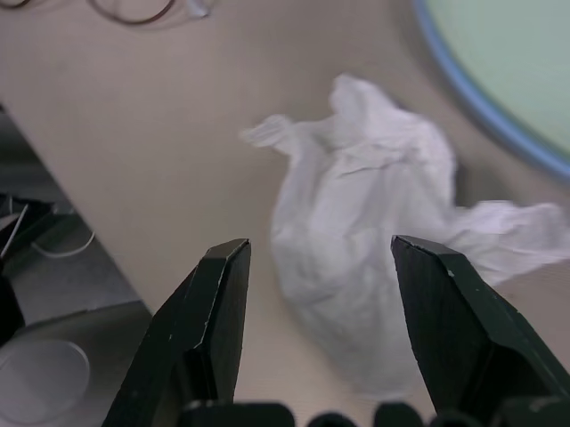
How far is the spot at (x=460, y=347) from where the picture was taken (cm)? 6.4 centimeters.
distance from camera to the spot at (x=403, y=302) (cm)? 9.4 centimeters.
i need the depth for the spot at (x=471, y=279)
I need it in cm. 6.6 centimeters.
Estimate the distance from the camera to the spot at (x=458, y=289). I need it in cm. 6.5 centimeters.
